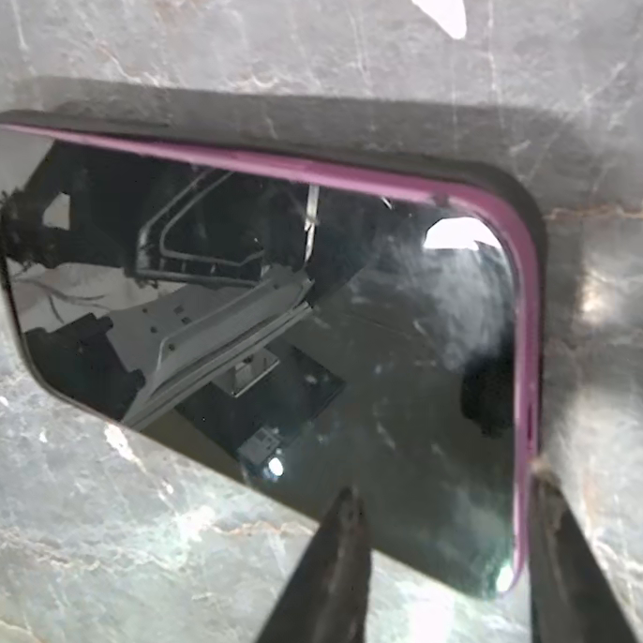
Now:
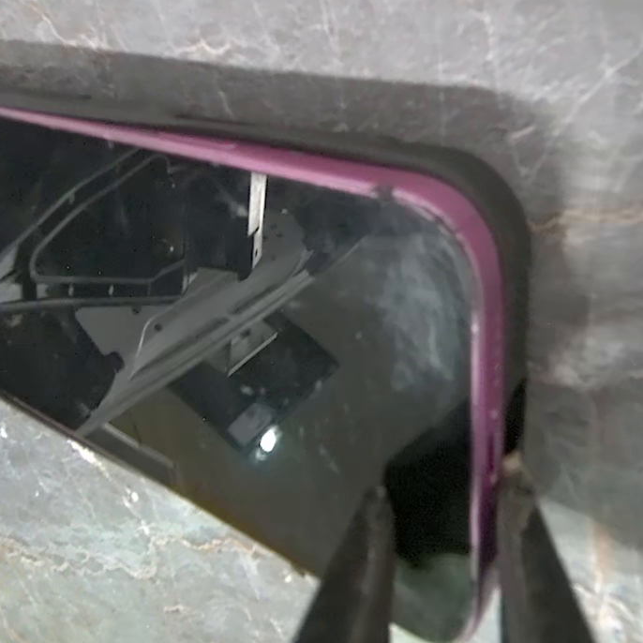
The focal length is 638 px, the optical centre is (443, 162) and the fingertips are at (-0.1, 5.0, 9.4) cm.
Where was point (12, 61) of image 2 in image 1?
[80, 96]
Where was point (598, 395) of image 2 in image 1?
[583, 361]
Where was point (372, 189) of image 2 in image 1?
[430, 198]
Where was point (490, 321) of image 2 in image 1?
[529, 304]
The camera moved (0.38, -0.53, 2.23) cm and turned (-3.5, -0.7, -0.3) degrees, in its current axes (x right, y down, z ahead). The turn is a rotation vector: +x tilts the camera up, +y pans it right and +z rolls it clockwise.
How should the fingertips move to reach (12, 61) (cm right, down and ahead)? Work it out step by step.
Same point in image 1: (80, 96)
Lens distortion: small
Corrected for the turn = (80, 96) rotated by (3.5, 0.7, 0.3) degrees = (88, 55)
Parallax in x = 88 − 12 = 76 px
Pixels from centre = 88 − 443 = -355 px
Depth = (focal length × move right − pixels from centre × move ahead) ÷ parallax = (638 × 0.38 − (-355) × 2.23) ÷ 76 = (242.44 − (-791.65)) ÷ 76 = 1034.09 ÷ 76 = 13.6 cm
Right of the camera ≈ -9.3 cm
Down from the camera ≈ -2.0 cm
Offset = (right, down, depth) − fingertips = (-9.3, -2.0, 13.6) − (-0.1, 5.0, 9.4) = (-9.2, -7.0, 4.2) cm
Would closing now pinch that exact spot? no
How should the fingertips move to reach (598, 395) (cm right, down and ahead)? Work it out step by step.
Same point in image 1: (583, 361)
Lens distortion: small
Corrected for the turn = (583, 361) rotated by (3.5, 0.7, 0.3) degrees = (588, 320)
Parallax in y = 320 − 395 = -75 px
Pixels from centre = 320 − 162 = 158 px
Depth = (focal length × move down − pixels from centre × move ahead) ÷ parallax = (638 × (-0.53) − 158 × 2.23) ÷ (-75) = (-338.14 − 352.34) ÷ (-75) = -690.48 ÷ (-75) = 9.2 cm
Right of the camera ≈ 2.2 cm
Down from the camera ≈ 3.1 cm
Offset = (right, down, depth) − fingertips = (2.2, 3.1, 9.2) − (-0.1, 5.0, 9.4) = (2.3, -1.9, -0.2) cm
Would closing now pinch that exact spot? no
